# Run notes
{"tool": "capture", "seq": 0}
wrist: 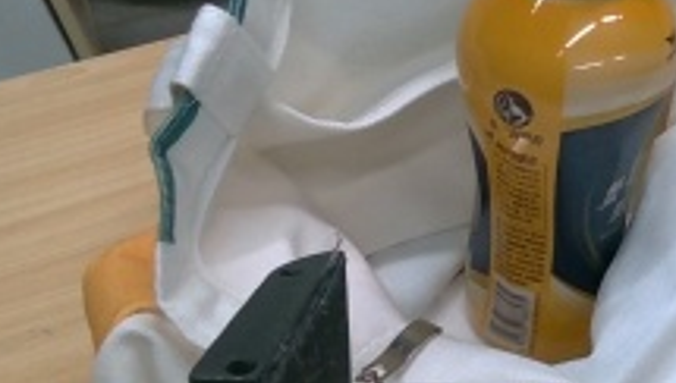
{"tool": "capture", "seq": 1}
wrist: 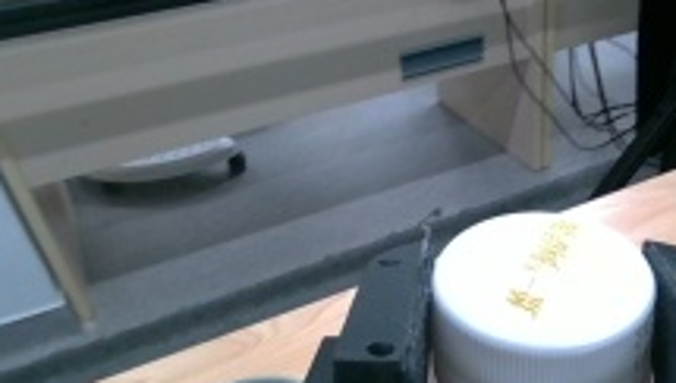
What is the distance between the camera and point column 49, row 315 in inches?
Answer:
59.8 inches
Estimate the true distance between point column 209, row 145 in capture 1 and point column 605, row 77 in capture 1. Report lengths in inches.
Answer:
43.5 inches
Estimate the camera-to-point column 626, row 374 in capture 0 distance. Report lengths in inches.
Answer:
7.1 inches
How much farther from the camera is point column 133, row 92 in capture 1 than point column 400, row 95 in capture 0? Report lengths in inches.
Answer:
46.0 inches
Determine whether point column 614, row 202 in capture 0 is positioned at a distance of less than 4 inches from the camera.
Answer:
No
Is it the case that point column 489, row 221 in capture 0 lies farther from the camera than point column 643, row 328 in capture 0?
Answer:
Yes
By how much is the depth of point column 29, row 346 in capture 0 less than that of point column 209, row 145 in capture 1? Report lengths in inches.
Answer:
66.5 inches
